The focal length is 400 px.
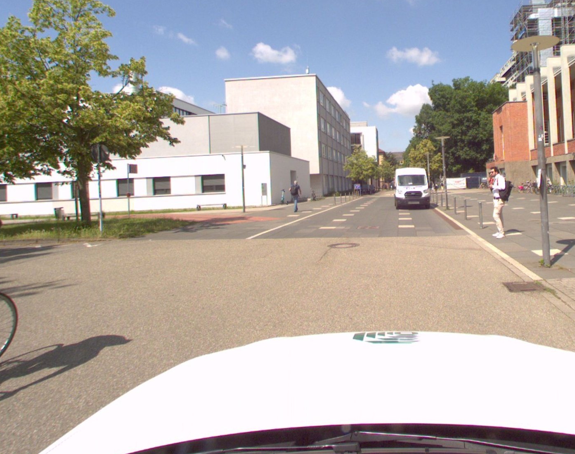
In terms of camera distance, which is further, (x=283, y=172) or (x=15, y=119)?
(x=283, y=172)

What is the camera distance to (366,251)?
8.82 meters

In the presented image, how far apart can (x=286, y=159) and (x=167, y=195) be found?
10390 mm

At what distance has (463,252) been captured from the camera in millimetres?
7871

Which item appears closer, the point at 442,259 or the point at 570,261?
the point at 570,261

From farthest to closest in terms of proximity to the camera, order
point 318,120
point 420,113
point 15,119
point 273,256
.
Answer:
point 420,113 > point 318,120 > point 15,119 > point 273,256

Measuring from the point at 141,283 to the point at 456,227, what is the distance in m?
9.24

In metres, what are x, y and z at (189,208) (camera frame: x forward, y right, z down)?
(35.74, -7.64, -1.63)

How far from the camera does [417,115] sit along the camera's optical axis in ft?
237

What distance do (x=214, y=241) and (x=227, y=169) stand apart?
23614 mm

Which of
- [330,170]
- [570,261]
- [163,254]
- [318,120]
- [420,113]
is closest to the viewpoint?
[570,261]

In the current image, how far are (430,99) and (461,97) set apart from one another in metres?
8.44

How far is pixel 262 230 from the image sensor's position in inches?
556

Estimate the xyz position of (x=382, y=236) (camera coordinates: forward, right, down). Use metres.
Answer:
(11.25, 2.72, 0.27)

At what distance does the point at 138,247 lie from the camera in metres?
12.0

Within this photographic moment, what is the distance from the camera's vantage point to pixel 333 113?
64.7 meters

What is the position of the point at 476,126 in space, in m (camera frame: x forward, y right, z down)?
(60.89, 31.55, -16.37)

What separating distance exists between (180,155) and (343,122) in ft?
144

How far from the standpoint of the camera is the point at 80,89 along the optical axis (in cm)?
1521

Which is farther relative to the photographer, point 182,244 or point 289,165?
point 289,165

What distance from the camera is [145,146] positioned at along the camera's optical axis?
17006 mm

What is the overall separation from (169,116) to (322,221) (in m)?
7.25

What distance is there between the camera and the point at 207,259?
911 cm
